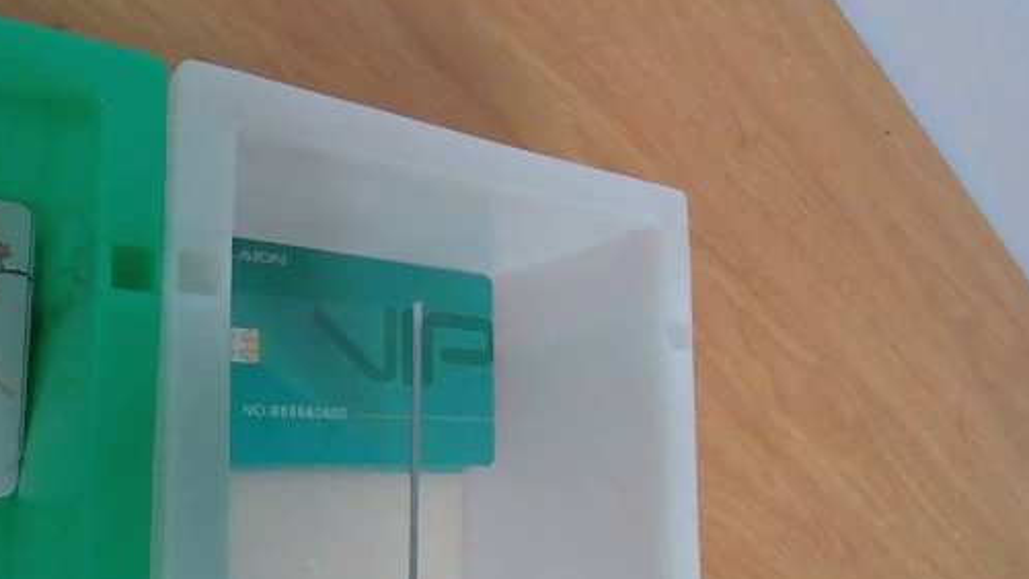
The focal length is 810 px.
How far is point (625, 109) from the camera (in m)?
0.30
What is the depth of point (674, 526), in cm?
18.1
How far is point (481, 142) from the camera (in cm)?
16.0
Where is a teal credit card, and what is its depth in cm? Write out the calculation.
Position in the image: (319, 317)
Endpoints: (361, 467), (365, 258)
Size in pixels = √((365 − 361)² + (467 − 258)²) = 209 px
Actual size ≈ 5.4 cm
Distance from the camera = focal length × actual size ÷ size in pixels = 810 × 5.4 ÷ 209 = 20.9 cm
